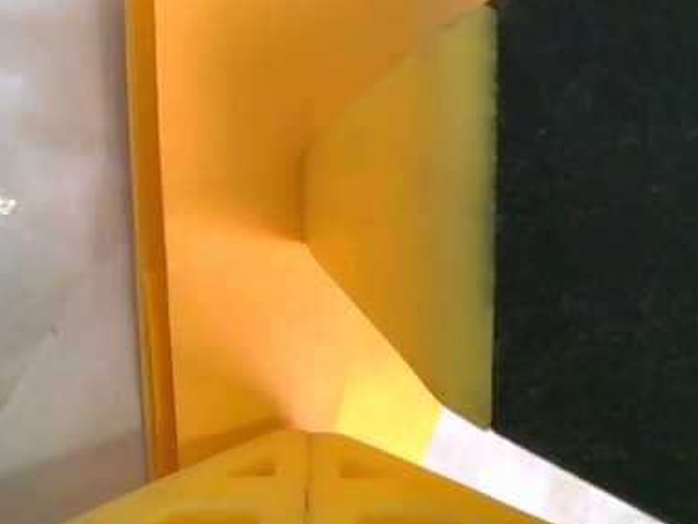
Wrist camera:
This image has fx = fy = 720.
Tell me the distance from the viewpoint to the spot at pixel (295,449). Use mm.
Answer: That's 86 mm.
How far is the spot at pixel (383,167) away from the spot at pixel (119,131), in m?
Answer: I'd say 0.035 m.
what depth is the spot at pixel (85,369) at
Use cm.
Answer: Around 8.5 cm.
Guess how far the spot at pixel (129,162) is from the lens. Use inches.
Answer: Estimated at 3.5 in.
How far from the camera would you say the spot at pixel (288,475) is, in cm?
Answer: 7.9 cm, roughly.
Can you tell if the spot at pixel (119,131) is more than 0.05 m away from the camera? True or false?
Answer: true
